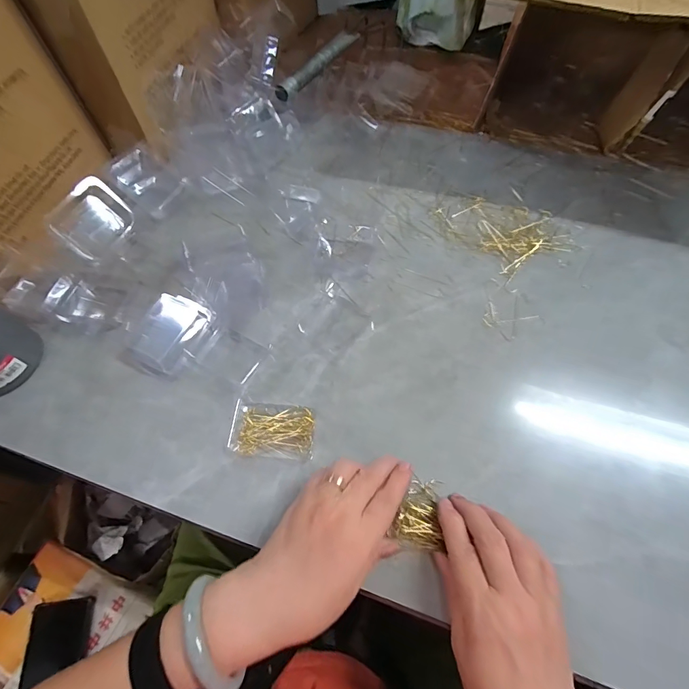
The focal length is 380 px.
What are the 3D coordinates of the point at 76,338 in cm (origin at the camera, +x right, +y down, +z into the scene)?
(-30.1, -0.7, 41.3)

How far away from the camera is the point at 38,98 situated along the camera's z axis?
0.42 m

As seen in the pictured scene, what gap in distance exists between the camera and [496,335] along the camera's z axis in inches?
16.07

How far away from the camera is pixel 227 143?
52.3 centimetres

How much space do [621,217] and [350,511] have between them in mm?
498

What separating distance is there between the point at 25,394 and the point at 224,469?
23.6 centimetres

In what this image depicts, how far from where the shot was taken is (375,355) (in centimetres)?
39.8

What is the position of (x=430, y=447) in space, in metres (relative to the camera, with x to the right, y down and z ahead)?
(0.078, 0.095, 0.357)

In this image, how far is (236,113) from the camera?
0.51 metres

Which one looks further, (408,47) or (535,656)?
(408,47)

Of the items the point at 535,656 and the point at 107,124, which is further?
the point at 107,124

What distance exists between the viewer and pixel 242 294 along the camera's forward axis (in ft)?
1.41

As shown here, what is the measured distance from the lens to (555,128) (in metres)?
0.64

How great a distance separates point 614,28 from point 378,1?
1.667 feet

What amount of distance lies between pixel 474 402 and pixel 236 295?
0.28 meters

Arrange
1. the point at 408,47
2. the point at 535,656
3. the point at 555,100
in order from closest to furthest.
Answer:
the point at 535,656 → the point at 555,100 → the point at 408,47

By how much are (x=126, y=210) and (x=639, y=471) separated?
2.086 ft

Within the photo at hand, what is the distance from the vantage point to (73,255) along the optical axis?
44.7 cm

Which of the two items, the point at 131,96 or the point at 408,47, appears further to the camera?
the point at 408,47

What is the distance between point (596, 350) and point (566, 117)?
0.46 m

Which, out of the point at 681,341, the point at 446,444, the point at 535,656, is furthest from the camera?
the point at 681,341

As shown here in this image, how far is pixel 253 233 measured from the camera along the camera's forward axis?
0.48m

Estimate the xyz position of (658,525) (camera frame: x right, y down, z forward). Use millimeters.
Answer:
(256, 148, 327)
